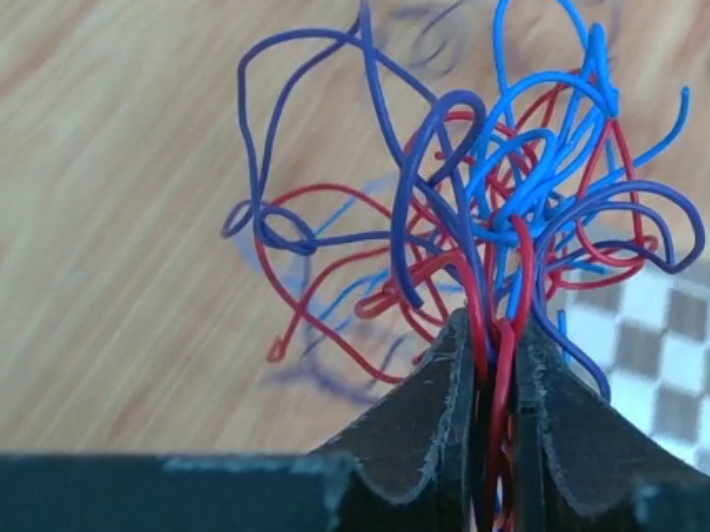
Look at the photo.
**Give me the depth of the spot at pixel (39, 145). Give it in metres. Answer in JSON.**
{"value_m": 0.400}

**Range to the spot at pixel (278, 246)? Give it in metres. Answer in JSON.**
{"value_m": 0.402}

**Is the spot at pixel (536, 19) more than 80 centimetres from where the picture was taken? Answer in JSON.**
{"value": false}

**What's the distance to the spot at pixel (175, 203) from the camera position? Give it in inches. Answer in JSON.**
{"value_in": 15.8}

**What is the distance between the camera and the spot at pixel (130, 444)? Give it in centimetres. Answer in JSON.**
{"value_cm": 36.5}

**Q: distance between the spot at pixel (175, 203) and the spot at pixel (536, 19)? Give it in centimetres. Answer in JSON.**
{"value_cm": 26.8}

